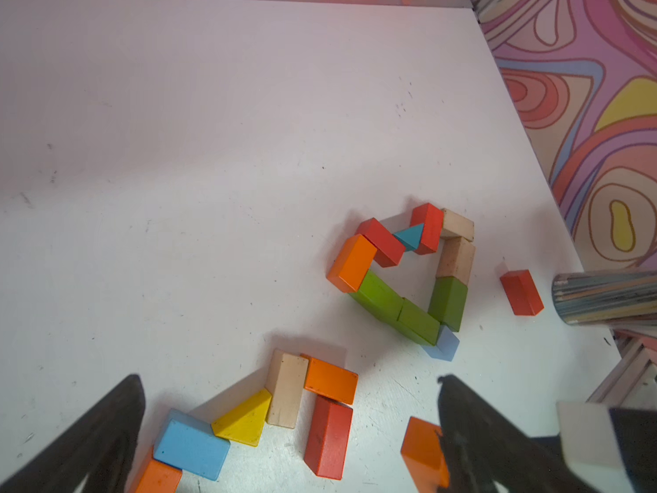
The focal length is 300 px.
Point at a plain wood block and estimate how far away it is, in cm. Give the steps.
Pixel: (289, 367)
Edges: (265, 385), (302, 392)
Size in the image = sqrt((302 - 265)^2 + (392 - 385)^2) = 38 px
Real size: about 3.7 cm
Distance from the camera = focal length * real size / size in the image = 300 * 3.7 / 38 = 29.2 cm
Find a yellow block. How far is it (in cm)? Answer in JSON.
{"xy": [239, 425], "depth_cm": 26.6}
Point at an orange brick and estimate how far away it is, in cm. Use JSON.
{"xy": [330, 381], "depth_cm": 30.5}
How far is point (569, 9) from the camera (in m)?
0.554
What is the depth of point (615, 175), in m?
0.552
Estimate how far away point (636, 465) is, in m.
0.132
